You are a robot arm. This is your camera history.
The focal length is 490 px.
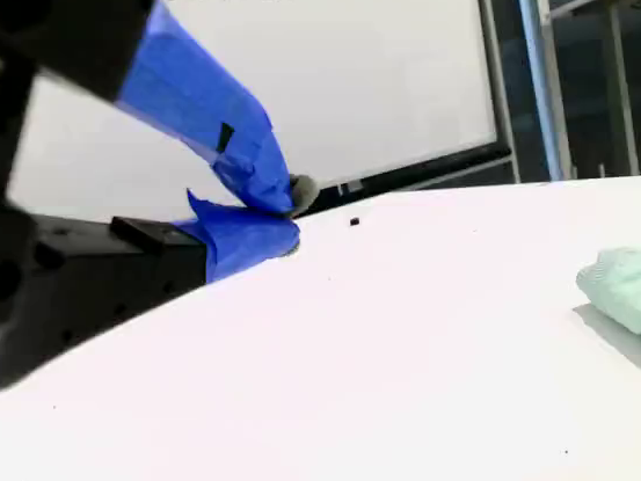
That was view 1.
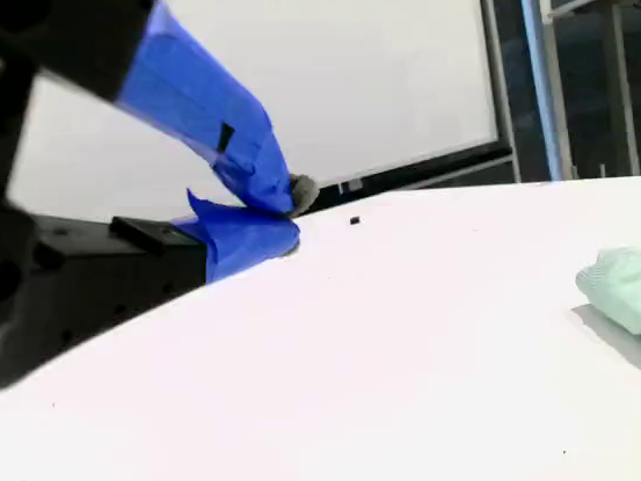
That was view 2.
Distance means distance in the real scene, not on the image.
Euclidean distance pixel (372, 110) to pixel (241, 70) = 0.39 m
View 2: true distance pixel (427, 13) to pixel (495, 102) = 0.38 m
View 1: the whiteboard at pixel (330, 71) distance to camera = 1.37 m
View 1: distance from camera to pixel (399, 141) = 1.48 m
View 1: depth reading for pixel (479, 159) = 1.63 m
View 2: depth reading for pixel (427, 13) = 1.47 m
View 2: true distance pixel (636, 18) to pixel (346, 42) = 1.30 m
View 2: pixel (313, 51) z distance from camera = 1.34 m
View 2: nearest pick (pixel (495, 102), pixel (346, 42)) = Pixel (346, 42)
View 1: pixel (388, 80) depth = 1.45 m
